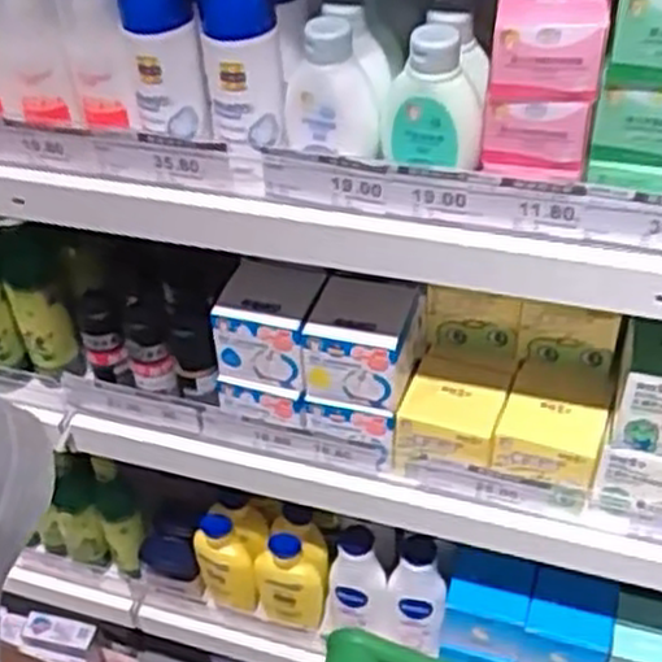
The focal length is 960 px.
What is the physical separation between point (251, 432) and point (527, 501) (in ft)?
0.736

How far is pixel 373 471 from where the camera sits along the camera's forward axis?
762 millimetres

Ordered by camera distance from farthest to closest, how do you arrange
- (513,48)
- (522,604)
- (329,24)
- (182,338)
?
(522,604) > (182,338) > (329,24) > (513,48)

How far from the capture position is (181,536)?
98.7 centimetres

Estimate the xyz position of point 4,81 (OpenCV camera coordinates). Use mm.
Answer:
(-223, -170, 644)

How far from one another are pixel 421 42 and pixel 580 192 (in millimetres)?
121

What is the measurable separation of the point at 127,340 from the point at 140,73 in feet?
0.778

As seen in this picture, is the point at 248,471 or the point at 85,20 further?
the point at 248,471

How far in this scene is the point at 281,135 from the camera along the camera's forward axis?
60.1 cm

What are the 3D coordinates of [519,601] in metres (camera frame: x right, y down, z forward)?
(0.171, 0.247, 0.873)

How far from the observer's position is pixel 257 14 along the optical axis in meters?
0.591

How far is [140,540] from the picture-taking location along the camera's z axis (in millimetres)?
998

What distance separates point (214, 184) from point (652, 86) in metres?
0.270

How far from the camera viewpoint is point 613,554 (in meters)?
0.716

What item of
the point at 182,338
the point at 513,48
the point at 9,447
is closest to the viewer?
the point at 9,447

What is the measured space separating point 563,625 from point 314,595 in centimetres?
23.3

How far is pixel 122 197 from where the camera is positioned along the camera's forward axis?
2.084 feet

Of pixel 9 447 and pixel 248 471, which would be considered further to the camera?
pixel 248 471

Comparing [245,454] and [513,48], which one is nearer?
[513,48]

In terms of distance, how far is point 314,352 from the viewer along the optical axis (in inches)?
28.09

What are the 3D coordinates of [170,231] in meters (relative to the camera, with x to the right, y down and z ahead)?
(-0.107, -0.066, 0.633)

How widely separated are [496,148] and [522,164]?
0.017 m

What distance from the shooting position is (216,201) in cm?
62.2
